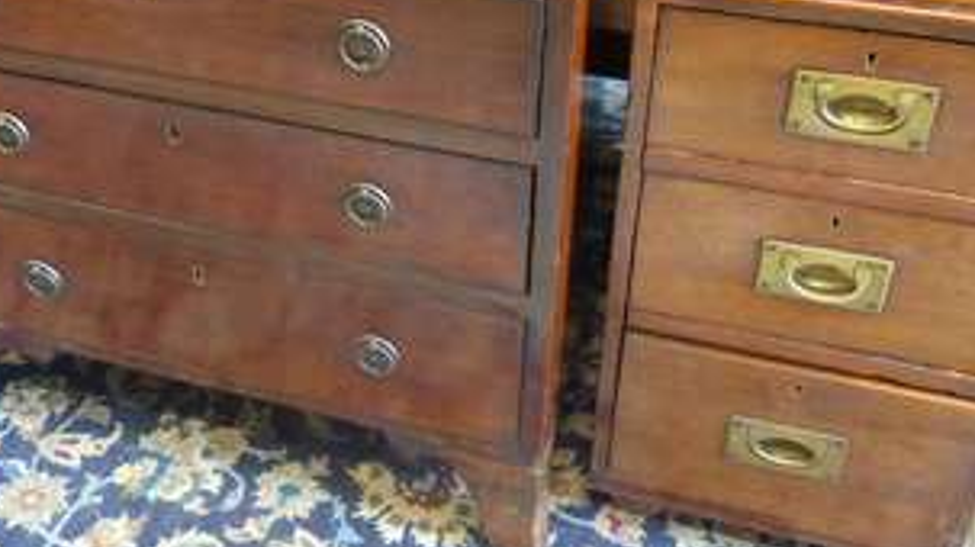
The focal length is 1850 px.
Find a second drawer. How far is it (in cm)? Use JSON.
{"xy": [201, 14], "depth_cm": 140.6}
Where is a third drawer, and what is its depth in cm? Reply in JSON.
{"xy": [213, 168], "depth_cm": 149.5}
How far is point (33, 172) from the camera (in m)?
1.573
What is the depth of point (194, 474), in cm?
171.5
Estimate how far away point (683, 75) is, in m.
1.361
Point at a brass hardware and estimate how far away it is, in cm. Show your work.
Pixel: (863, 111)
Edges: (789, 104), (934, 120)
Span in pixels = √((934 - 789)² + (120 - 104)²) = 146 px
Actual span ≈ 10.5 cm
Depth = focal length × actual span / span in pixels = 1850 × 10.5 / 146 = 133.0 cm
